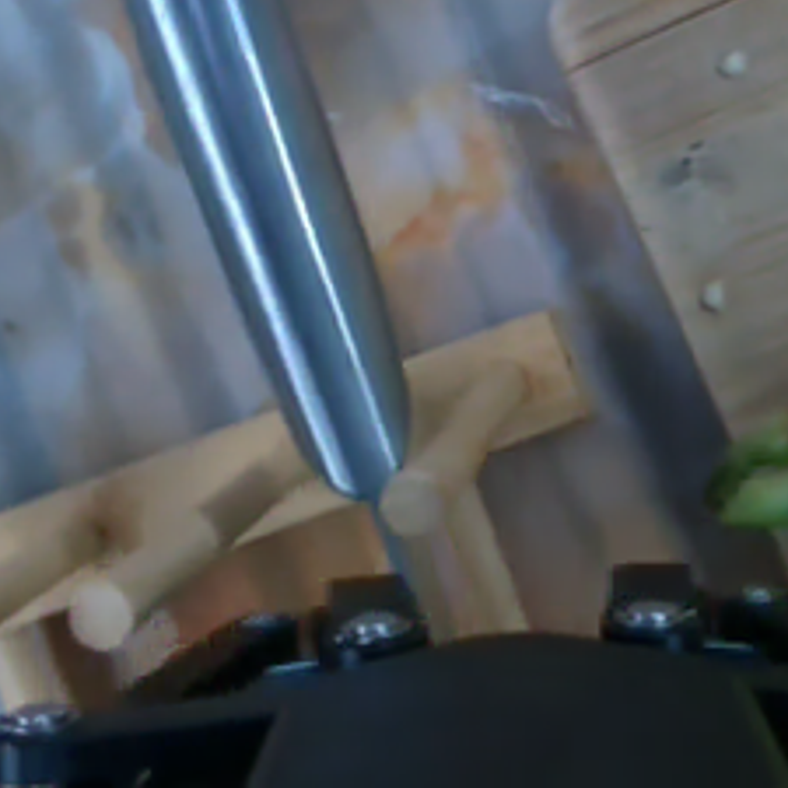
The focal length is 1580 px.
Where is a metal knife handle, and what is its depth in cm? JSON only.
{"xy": [222, 57], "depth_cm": 21.4}
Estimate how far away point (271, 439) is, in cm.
30.3
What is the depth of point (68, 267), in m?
0.323
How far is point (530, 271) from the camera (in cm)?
30.9
